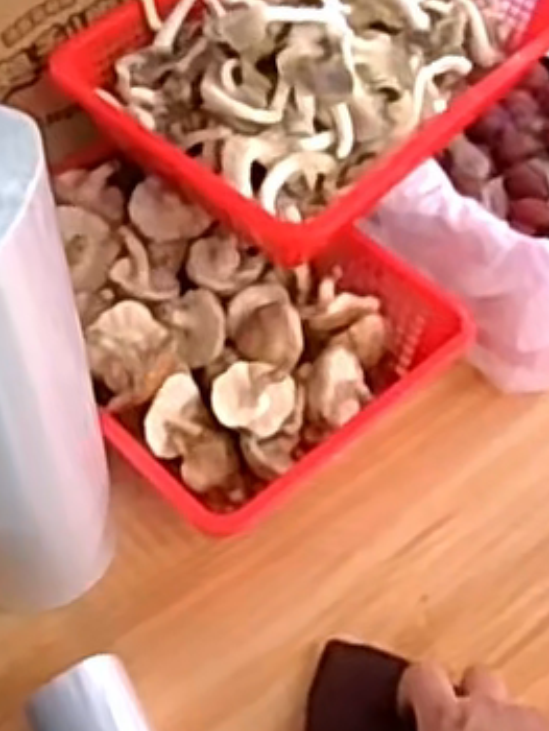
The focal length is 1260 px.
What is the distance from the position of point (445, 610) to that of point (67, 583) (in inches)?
8.39

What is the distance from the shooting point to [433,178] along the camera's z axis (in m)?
0.82

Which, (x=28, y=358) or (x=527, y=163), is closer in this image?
(x=28, y=358)

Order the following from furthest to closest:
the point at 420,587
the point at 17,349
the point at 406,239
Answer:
the point at 406,239 → the point at 420,587 → the point at 17,349

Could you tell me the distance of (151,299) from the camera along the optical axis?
2.555 feet

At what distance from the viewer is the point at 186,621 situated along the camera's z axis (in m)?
0.73

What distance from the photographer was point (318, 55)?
2.441ft

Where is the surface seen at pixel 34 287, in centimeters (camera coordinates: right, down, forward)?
(-10.9, -3.5, 56.6)

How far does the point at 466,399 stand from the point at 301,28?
258 mm

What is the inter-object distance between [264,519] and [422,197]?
229 mm

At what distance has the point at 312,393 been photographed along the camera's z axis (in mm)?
771

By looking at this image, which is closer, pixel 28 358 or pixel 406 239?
pixel 28 358

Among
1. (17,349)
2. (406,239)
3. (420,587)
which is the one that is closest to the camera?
(17,349)

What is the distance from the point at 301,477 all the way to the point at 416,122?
0.747 ft

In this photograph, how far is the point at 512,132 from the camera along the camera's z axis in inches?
36.42

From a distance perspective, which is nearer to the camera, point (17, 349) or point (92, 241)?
point (17, 349)

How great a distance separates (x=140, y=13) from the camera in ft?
2.65

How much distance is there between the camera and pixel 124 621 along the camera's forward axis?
0.74 metres

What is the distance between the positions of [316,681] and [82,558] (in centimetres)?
14.5

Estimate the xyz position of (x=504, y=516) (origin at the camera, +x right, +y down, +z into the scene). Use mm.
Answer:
(135, 88, 776)

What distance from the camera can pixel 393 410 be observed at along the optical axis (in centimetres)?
81.5

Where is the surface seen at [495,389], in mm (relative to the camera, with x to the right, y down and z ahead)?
(140, 14, 825)

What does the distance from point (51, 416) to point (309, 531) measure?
0.638ft
